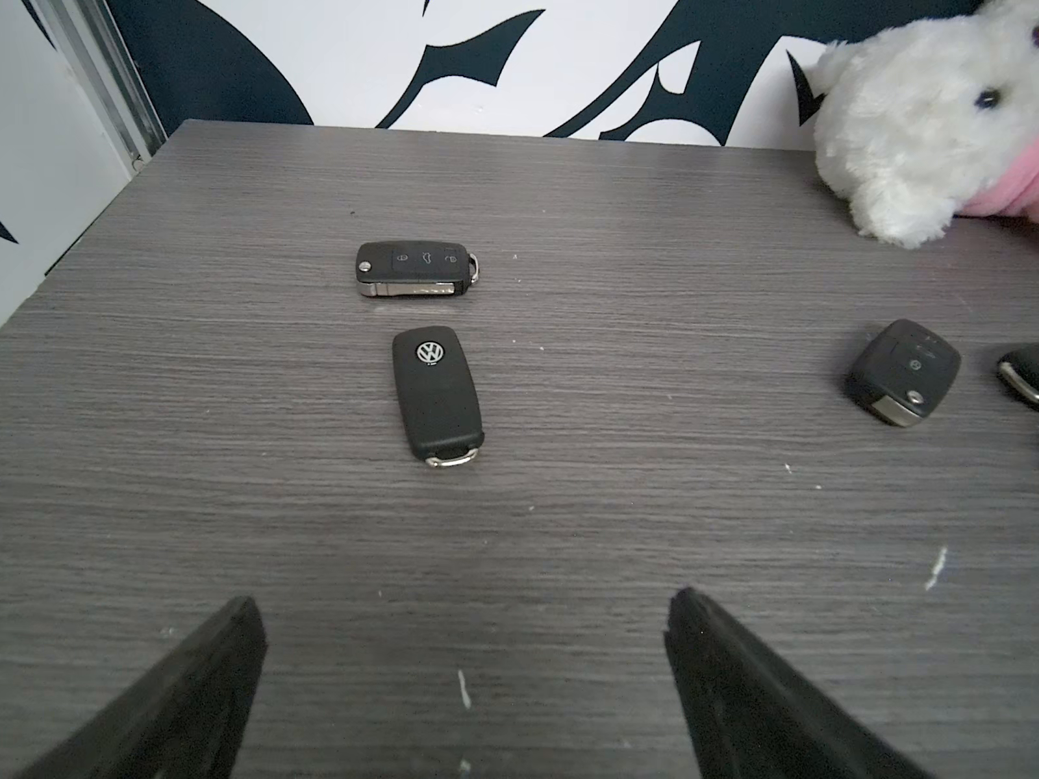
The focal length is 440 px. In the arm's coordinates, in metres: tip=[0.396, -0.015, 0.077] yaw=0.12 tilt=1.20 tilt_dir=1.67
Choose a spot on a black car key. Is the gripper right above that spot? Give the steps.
Black car key: at (438, 401)
Where the gripper would land: (451, 680)
Error right in the picture: about -0.006 m
Error up in the picture: about 0.093 m
Picture right, in the arm's axes = (cos(yaw), sin(yaw)) = (cos(0.12), sin(0.12)) = (0.993, 0.120)
Picture up, in the arm's axes = (-sin(yaw), cos(yaw)) = (-0.120, 0.993)
Move = error right * picture right + error up * picture up = -0.006 * (0.993, 0.120) + 0.093 * (-0.120, 0.993) = (-0.017, 0.092) m
New position = tip + move = (0.396, -0.015) + (-0.017, 0.092) = (0.379, 0.077) m
Distance to move = sqrt((-0.017)^2 + 0.092^2) = 0.094 m
Lined up (within 0.02 m)? 0.094 >= 0.02, so no
